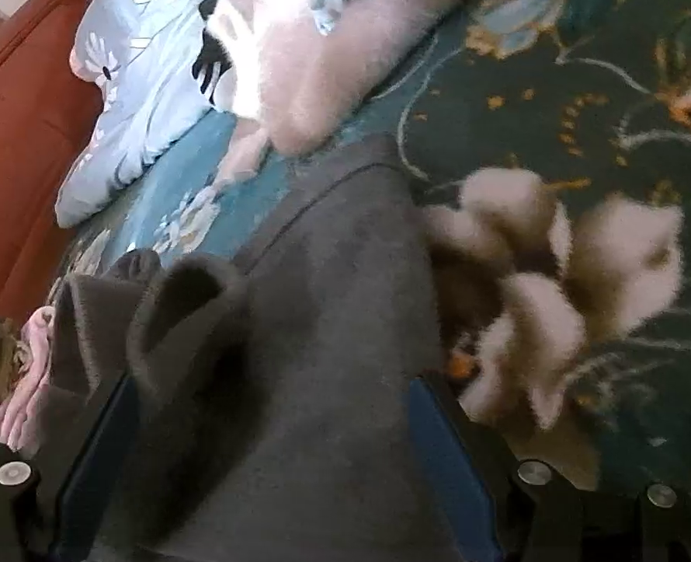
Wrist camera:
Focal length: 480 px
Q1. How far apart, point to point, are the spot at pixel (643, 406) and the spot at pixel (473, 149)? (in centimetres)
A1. 14 centimetres

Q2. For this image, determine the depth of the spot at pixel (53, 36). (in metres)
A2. 1.23 metres

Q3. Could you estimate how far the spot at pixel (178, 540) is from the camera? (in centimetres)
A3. 16 centimetres

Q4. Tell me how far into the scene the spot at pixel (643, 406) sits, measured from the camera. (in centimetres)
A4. 11 centimetres

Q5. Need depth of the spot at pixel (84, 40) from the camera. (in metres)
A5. 1.09 metres

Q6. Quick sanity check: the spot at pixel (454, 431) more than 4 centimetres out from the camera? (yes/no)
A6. yes

